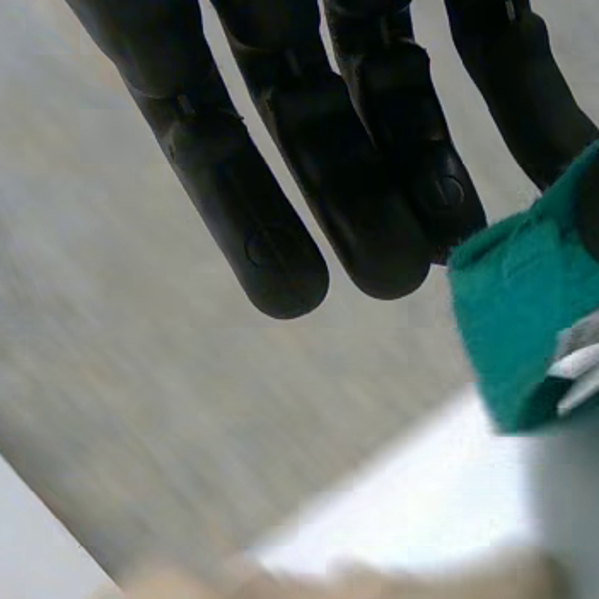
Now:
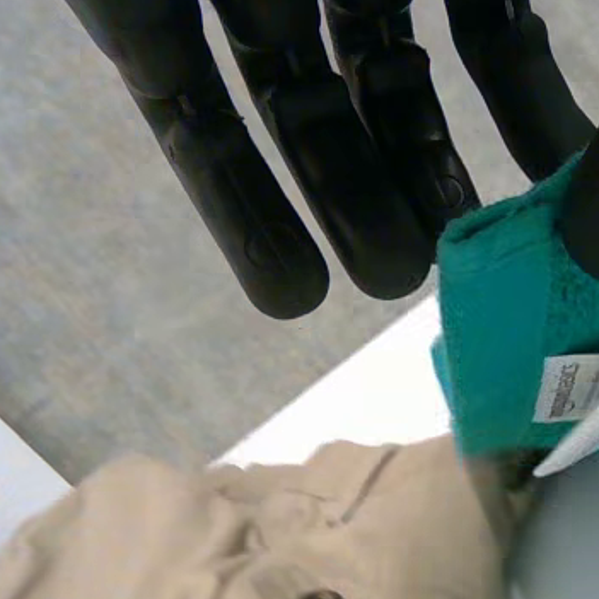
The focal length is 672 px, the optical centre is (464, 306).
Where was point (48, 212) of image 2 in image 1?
[105, 311]
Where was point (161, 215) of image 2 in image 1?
[208, 315]
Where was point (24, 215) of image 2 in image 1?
[83, 314]
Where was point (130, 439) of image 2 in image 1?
[168, 531]
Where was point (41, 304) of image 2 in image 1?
[93, 398]
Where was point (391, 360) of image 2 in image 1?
[424, 464]
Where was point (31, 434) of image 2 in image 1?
[75, 523]
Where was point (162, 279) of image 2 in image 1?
[207, 375]
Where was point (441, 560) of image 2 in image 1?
out of view
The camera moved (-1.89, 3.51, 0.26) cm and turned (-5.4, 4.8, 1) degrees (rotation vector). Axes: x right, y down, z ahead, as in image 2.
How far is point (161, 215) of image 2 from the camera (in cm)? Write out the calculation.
Match in image 1: (208, 315)
Lens distortion: small
With the camera's turn undone = (208, 315) rotated by (5.4, -4.8, -1) degrees = (140, 256)
Parallax in y = 256 - 215 = 41 px
Pixels from centre = 256 - 306 = -50 px
Depth = (focal length * move down - pixels from centre * move ahead) / parallax = (672 * 3.51 - (-50) * 0.26) / 41 = (2358.72 - (-13)) / 41 = 2371.72 / 41 = 57.8 cm
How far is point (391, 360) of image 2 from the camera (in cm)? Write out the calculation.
Match in image 1: (424, 464)
Lens distortion: small
With the camera's turn undone = (424, 464) rotated by (5.4, -4.8, -1) degrees = (370, 401)
Parallax in y = 401 - 360 = 41 px
Pixels from centre = 401 - 306 = 95 px
Depth = (focal length * move down - pixels from centre * move ahead) / parallax = (672 * 3.51 - 95 * 0.26) / 41 = (2358.72 - 24.7) / 41 = 2334.02 / 41 = 56.9 cm
